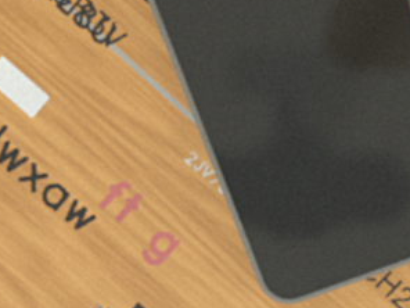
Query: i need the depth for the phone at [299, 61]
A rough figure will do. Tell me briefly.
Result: 213 mm.
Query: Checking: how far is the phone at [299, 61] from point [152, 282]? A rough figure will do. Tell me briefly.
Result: The distance is about 85 mm.
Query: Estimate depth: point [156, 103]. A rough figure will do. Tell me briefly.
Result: 227 mm.
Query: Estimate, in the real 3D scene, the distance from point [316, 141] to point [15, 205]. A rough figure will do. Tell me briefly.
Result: About 99 mm, straight-line.
